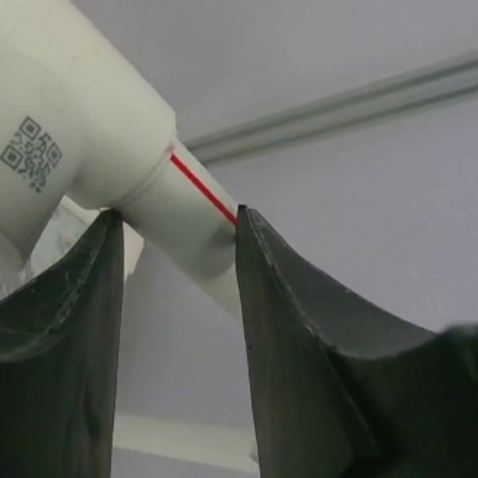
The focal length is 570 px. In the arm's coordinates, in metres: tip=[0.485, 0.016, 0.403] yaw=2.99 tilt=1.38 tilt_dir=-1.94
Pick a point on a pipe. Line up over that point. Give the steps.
Pipe: at (200, 219)
Going straight down, the gripper lands at: (182, 223)
Offset right in the image ≈ 0.005 m
Offset up in the image ≈ 0.002 m
Image right, in the arm's axes = (cos(yaw), sin(yaw)) = (cos(2.99), sin(2.99)) = (-0.989, 0.151)
Image up, in the arm's axes = (-sin(yaw), cos(yaw)) = (-0.151, -0.989)
Move = offset right × image right + offset up × image up = 0.005 × (-0.989, 0.151) + 0.002 × (-0.151, -0.989) = (-0.005, -0.001) m
Target = tip + move = (0.485, 0.016) + (-0.005, -0.001) = (0.480, 0.015) m
Length of the move = √((-0.005)² + (-0.001)²) = 0.005 m
Lined up to begin with (within 0.02 m)? 0.005 < 0.02, so yes
